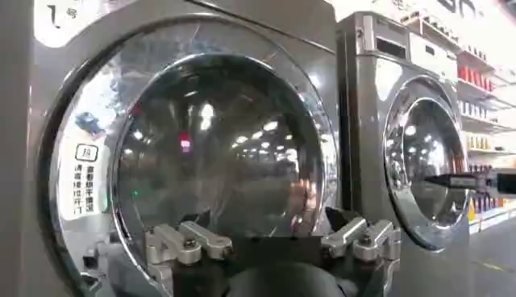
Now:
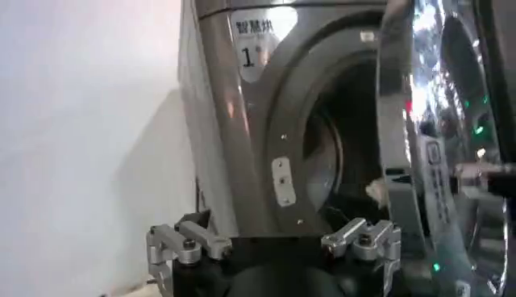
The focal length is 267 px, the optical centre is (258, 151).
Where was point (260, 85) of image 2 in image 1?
[64, 54]
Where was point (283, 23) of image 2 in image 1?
out of view
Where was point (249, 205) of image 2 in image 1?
[7, 196]
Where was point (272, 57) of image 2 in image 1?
[90, 26]
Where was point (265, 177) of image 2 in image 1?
[42, 164]
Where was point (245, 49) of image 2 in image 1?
[52, 6]
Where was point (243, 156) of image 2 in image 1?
[16, 133]
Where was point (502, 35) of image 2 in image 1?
[362, 86]
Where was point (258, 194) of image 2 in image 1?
[24, 184]
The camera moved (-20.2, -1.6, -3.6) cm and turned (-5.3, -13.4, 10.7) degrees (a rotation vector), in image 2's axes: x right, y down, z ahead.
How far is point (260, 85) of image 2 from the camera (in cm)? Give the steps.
In image 1: (64, 54)
Lens distortion: small
Without the rotation = (64, 54) rotated by (5.3, 13.4, -10.7) degrees = (128, 69)
Parallax in x = 128 - 260 = -132 px
Pixels from centre = 128 - 258 = -130 px
Depth = (focal length * move right - pixels from centre * move ahead) / parallax = (267 * (-20.2) - (-130) * (-3.6)) / (-132) = (-5393.4 - 468) / (-132) = -5861.4 / (-132) = 44.4 cm
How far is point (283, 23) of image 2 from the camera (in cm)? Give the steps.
In image 1: out of view, so can't triangulate
Depth by eye ≈ 45.1 cm
